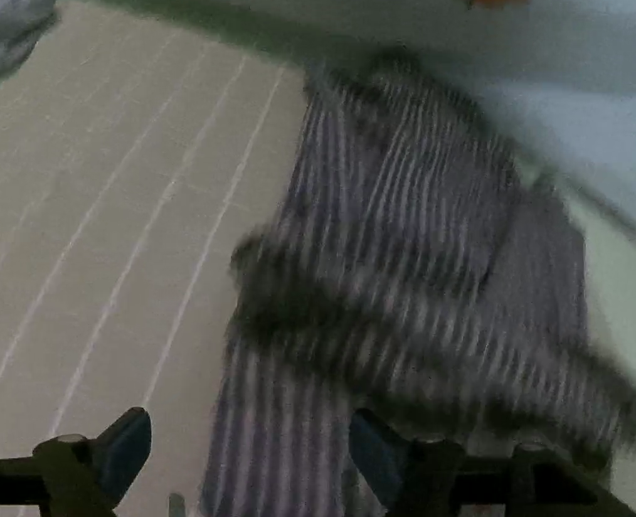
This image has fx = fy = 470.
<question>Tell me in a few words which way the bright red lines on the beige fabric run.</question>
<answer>The lines are whitish, not red; they run diagonally.</answer>
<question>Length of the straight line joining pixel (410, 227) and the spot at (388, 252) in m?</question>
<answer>0.032</answer>
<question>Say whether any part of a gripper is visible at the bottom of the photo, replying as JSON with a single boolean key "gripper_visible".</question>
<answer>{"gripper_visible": true}</answer>
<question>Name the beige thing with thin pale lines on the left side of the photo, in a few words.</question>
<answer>a piece of fabric, perhaps a bedspread</answer>
